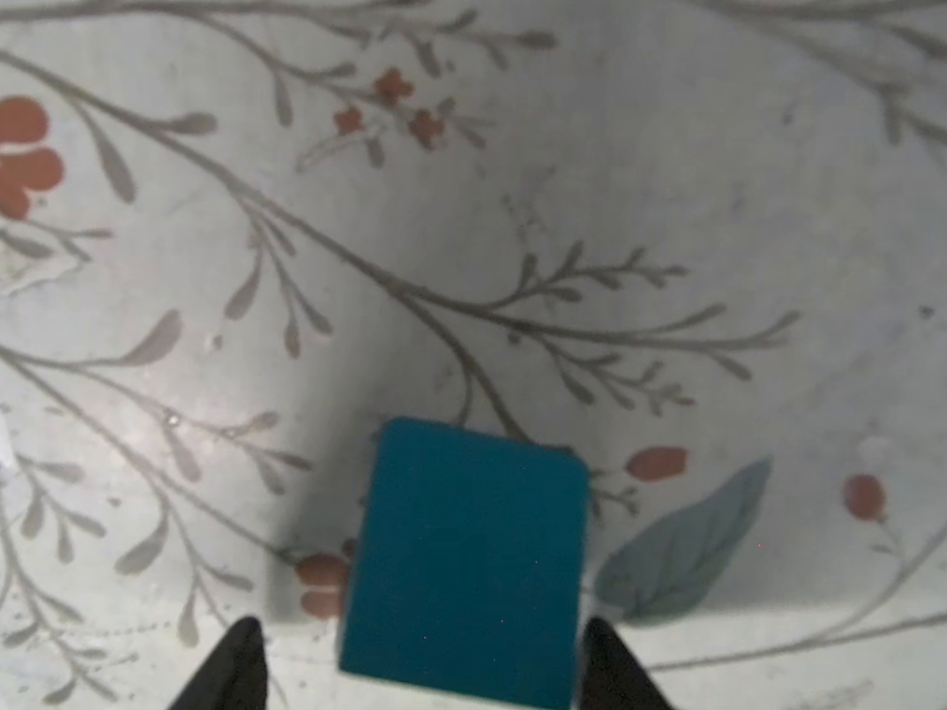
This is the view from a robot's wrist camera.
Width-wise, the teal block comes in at 3.0 centimeters.
